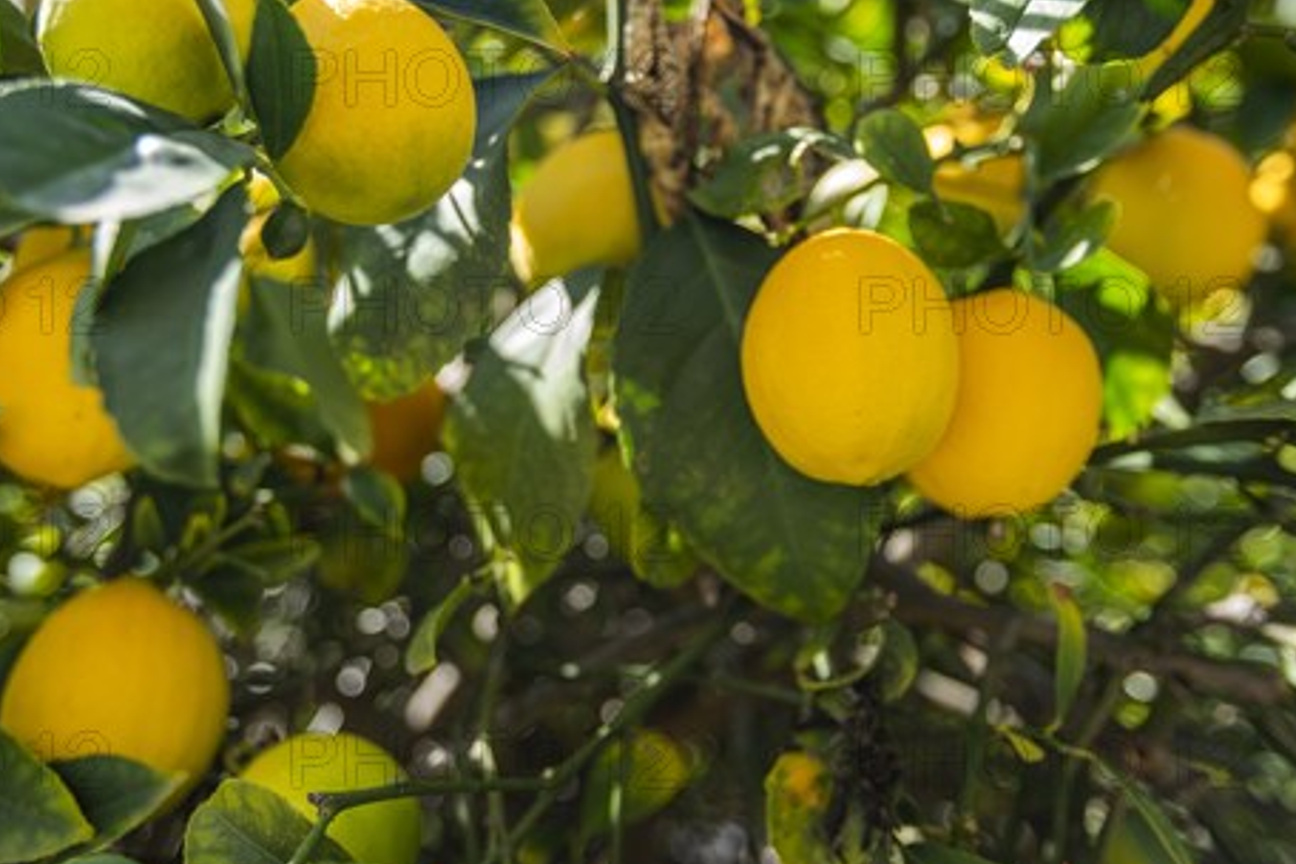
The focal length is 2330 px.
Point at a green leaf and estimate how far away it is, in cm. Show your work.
Location: (723, 433)
Opposite edges: (649, 245), (808, 618)
Size in pixels = sqrt((808 - 649)^2 + (618 - 245)^2) = 405 px
Physical size: about 11.6 cm
Distance = focal length * physical size / size in pixels = 2330 * 11.6 / 405 = 66.7 cm
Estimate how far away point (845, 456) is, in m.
0.629
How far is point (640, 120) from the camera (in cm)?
69.3
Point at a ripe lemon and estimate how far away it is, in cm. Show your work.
Location: (851, 359)
Opposite edges: (842, 231), (856, 484)
Size in pixels = sqrt((856 - 842)^2 + (484 - 231)^2) = 253 px
Physical size: about 6.8 cm
Distance = focal length * physical size / size in pixels = 2330 * 6.8 / 253 = 62.6 cm
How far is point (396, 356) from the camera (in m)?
0.668
